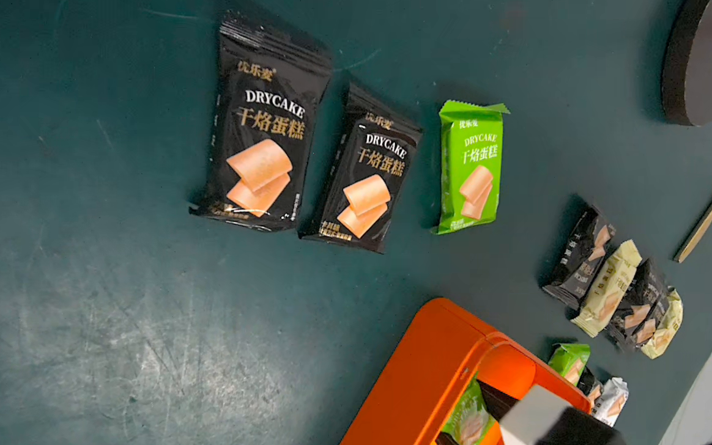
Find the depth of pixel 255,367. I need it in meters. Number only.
0.225
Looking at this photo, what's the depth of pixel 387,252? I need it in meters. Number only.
0.253
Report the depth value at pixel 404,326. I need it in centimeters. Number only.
27.5
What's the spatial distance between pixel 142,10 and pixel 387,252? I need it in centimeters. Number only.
16.2
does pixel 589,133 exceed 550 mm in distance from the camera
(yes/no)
no
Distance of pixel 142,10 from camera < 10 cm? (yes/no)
no
